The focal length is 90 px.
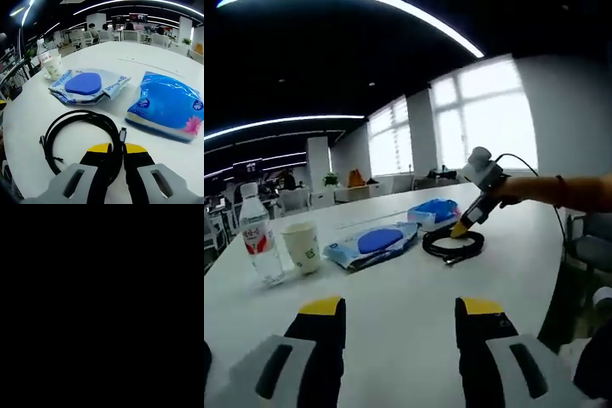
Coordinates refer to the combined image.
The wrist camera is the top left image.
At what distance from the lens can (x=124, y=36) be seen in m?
2.035

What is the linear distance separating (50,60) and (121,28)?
375.0cm

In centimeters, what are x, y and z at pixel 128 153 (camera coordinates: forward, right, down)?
(7.7, 2.5, 5.2)

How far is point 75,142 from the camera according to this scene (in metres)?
0.133

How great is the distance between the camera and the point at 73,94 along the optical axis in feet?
0.650

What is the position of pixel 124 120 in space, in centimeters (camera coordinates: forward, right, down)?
(15.0, 3.8, 3.1)

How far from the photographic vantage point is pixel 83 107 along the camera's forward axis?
184 mm

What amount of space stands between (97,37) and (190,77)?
3.568 metres

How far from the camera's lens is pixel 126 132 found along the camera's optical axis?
0.435ft

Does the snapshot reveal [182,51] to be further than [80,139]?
Yes

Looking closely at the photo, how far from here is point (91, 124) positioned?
0.503 feet

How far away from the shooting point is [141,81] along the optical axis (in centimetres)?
22.4

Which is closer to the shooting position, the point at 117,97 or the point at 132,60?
the point at 117,97

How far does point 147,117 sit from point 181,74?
313 millimetres

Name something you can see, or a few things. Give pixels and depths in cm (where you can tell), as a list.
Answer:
- wipes pack (88,84): 20.4 cm
- cable (80,131)
- tissue pack (169,103): 9.5 cm

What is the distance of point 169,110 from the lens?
0.095m

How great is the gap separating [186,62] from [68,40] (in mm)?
5773

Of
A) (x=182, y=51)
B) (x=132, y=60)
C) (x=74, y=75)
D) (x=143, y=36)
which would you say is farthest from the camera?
(x=143, y=36)
